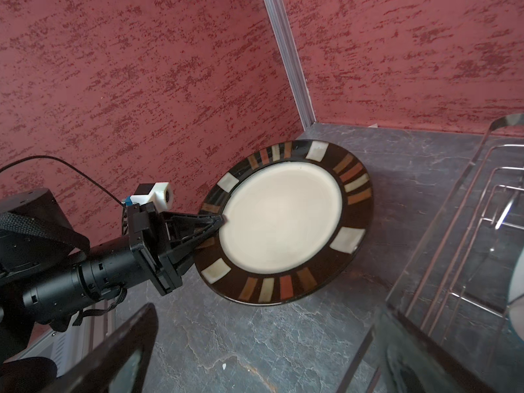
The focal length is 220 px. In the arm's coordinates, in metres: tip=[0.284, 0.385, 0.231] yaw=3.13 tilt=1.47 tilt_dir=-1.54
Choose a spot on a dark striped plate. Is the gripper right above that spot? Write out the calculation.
Dark striped plate: pixel (245, 287)
Going straight down, the gripper lands: below the image
Error right in the image ~ -0.055 m
Error up in the image ~ 0.084 m
Image right, in the arm's axes = (cos(yaw), sin(yaw)) = (cos(3.13), sin(3.13)) = (-1.000, 0.012)
Image up, in the arm's axes = (-sin(yaw), cos(yaw)) = (-0.012, -1.000)
Move = error right * image right + error up * image up = -0.055 * (-1.000, 0.012) + 0.084 * (-0.012, -1.000) = (0.054, -0.085) m
Target = tip + move = (0.284, 0.385) + (0.054, -0.085) = (0.338, 0.300) m
Length of the move = sqrt(0.054**2 + (-0.085)**2) = 0.101 m
Lined up (within 0.02 m)? 0.101 >= 0.02, so no
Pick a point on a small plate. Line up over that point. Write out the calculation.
Small plate: pixel (293, 198)
Going straight down, the gripper lands: below the image
Error right in the image ~ 0.012 m
Error up in the image ~ 0.178 m
Image right, in the arm's axes = (cos(yaw), sin(yaw)) = (cos(3.13), sin(3.13)) = (-1.000, 0.012)
Image up, in the arm's axes = (-sin(yaw), cos(yaw)) = (-0.012, -1.000)
Move = error right * image right + error up * image up = 0.012 * (-1.000, 0.012) + 0.178 * (-0.012, -1.000) = (-0.014, -0.178) m
Target = tip + move = (0.284, 0.385) + (-0.014, -0.178) = (0.270, 0.207) m
Length of the move = sqrt((-0.014)**2 + (-0.178)**2) = 0.179 m
Already lined up (within 0.02 m)? 0.179 >= 0.02, so no
